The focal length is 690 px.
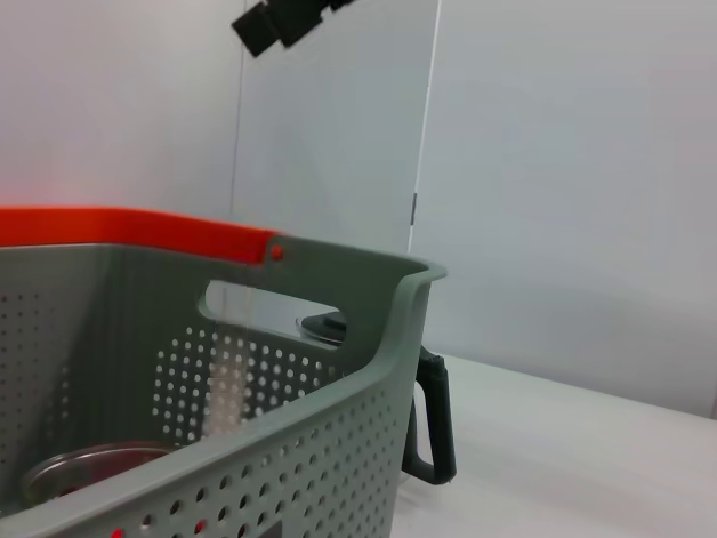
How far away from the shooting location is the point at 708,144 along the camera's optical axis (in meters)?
0.770

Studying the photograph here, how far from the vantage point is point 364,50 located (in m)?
0.742

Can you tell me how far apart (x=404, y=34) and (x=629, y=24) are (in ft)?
0.818

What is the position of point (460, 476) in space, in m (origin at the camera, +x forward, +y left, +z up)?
(0.568, -0.083, -0.169)

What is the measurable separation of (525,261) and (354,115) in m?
0.290

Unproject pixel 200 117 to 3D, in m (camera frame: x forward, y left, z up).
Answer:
(0.541, 0.123, 0.118)

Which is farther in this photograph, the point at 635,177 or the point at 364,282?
the point at 635,177

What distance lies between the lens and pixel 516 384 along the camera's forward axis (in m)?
0.831

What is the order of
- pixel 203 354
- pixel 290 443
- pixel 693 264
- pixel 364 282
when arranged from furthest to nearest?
pixel 693 264, pixel 203 354, pixel 364 282, pixel 290 443

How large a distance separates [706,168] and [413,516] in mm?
524

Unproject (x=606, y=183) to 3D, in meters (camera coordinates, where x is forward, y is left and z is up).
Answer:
(0.820, -0.289, 0.100)

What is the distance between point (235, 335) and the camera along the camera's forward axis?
0.447m

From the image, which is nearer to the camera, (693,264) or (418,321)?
(418,321)

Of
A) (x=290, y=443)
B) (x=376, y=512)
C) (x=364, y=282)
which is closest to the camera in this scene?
(x=290, y=443)

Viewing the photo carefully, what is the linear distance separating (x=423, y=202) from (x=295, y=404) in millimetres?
700

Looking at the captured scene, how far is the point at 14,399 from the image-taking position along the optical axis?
423 millimetres

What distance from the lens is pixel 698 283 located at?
791mm

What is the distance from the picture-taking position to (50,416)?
17.51 inches

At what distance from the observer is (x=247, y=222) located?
61.4cm

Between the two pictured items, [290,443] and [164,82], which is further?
[164,82]

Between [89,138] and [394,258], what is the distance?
0.729 feet

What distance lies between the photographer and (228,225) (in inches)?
17.60

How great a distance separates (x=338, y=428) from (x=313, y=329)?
0.790 feet
